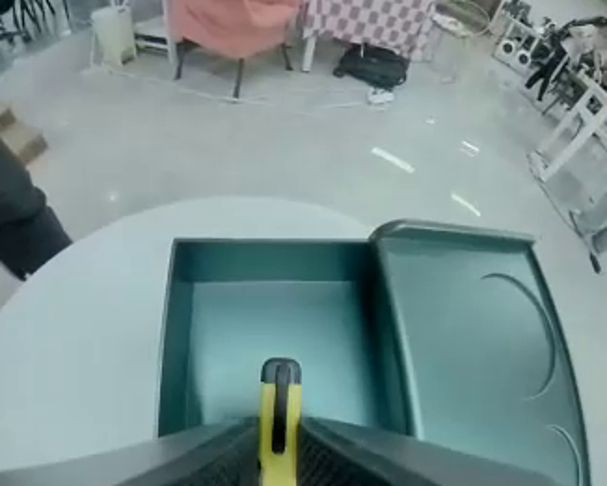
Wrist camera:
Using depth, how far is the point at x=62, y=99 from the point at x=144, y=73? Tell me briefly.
Looks like 2.2 feet.
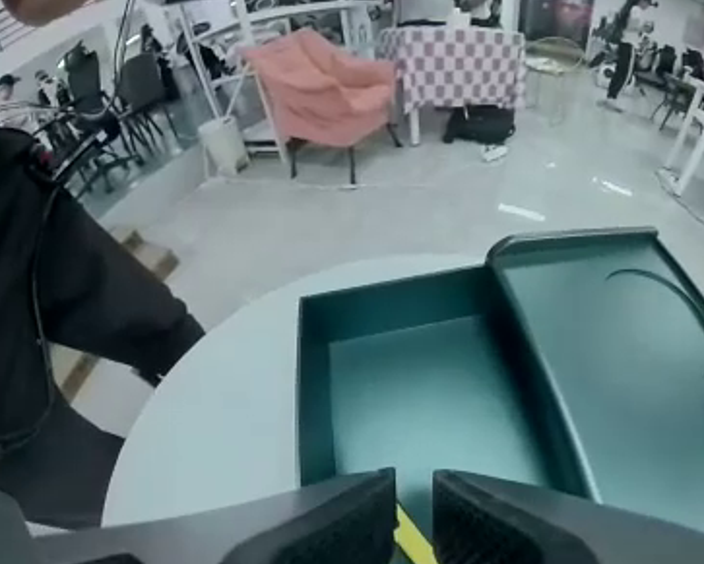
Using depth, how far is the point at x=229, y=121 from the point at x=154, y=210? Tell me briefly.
Looks like 3.2 feet.
